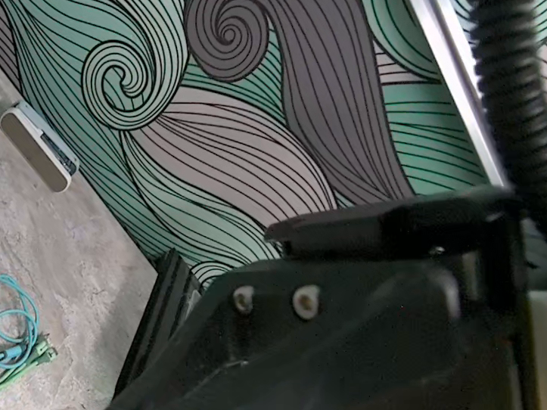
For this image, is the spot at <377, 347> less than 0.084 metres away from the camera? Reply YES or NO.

NO

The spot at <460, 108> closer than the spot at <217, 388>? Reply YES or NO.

NO

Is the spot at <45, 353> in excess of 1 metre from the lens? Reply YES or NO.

NO

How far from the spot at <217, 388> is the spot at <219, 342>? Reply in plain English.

About 0.034 metres.

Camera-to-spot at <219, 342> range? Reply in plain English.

The depth is 0.135 metres.

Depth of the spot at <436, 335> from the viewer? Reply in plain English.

0.114 metres or so.

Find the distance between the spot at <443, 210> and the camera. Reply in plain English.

The camera is 0.133 metres from the spot at <443, 210>.

